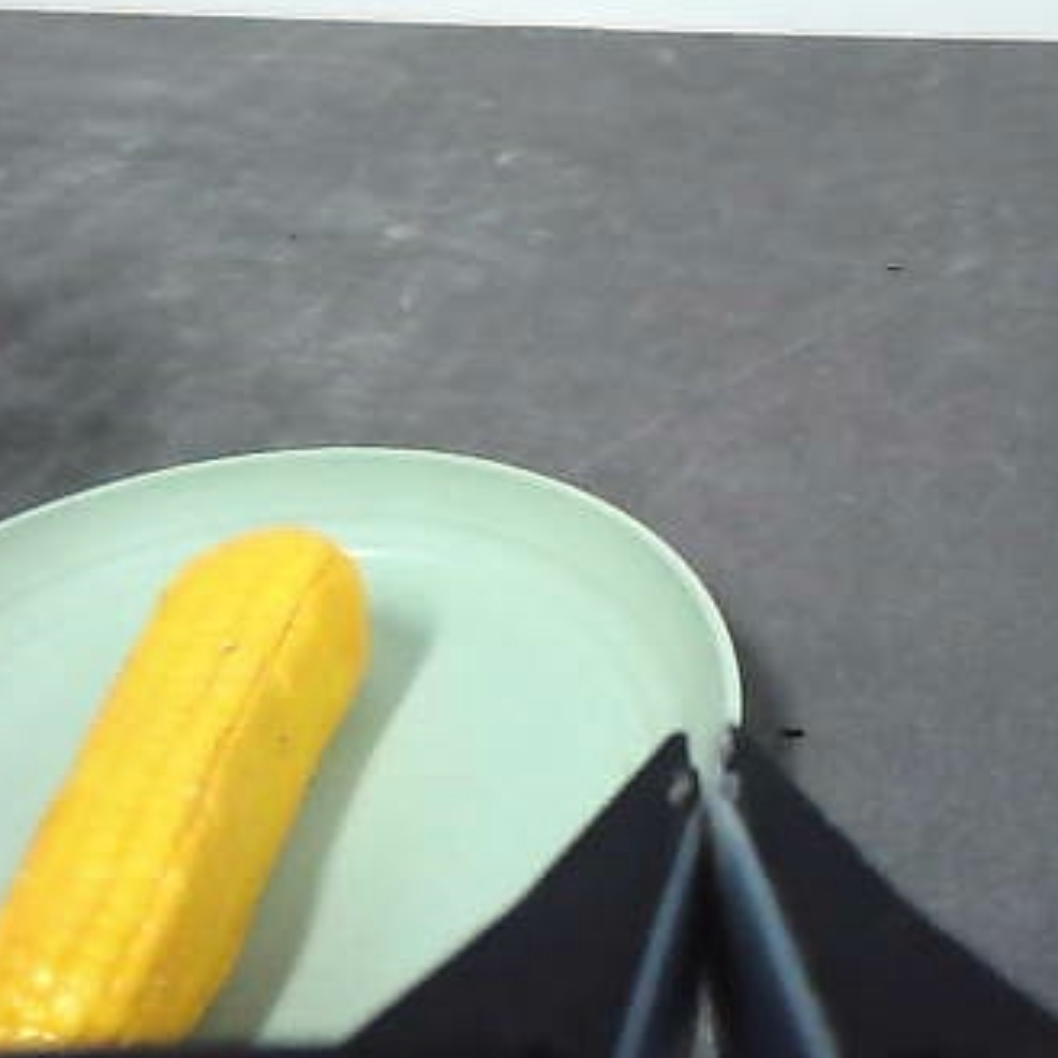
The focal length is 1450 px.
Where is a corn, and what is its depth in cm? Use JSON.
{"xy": [120, 927], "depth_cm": 22.9}
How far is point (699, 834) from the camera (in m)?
0.110
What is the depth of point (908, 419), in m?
0.427
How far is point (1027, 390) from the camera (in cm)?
43.8
